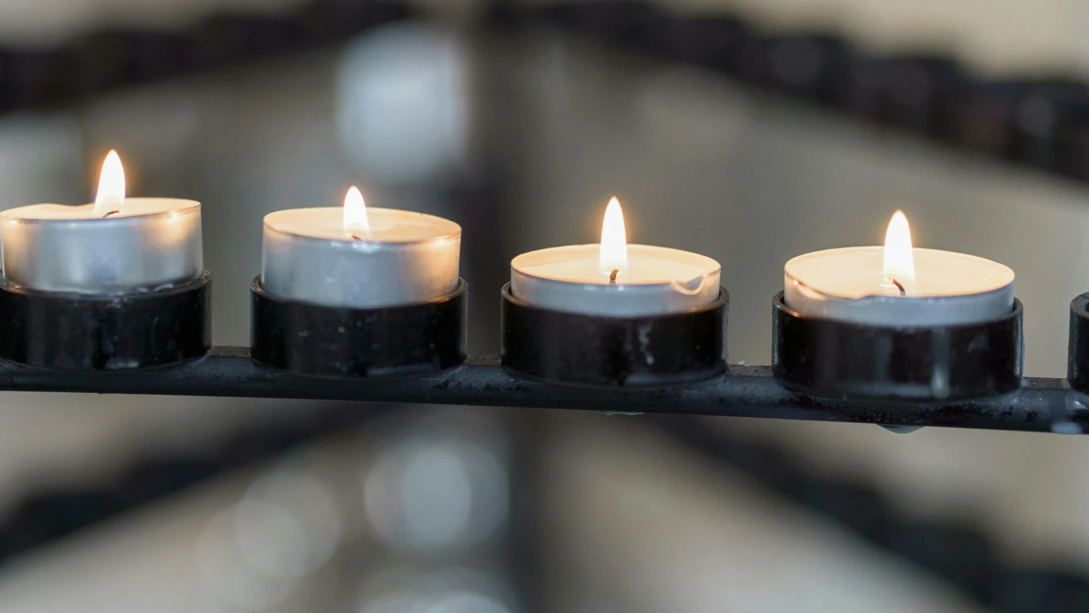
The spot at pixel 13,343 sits 13 in from the camera.
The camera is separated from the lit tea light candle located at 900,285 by 13 in.
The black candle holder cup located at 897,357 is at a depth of 12 in.
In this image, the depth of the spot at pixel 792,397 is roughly 13 in.
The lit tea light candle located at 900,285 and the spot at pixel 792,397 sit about 1 in from each other.
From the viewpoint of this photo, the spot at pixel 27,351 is 13 in away.
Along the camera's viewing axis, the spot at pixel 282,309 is 13 in out.
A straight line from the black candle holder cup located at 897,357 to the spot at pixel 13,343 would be 6 in long.
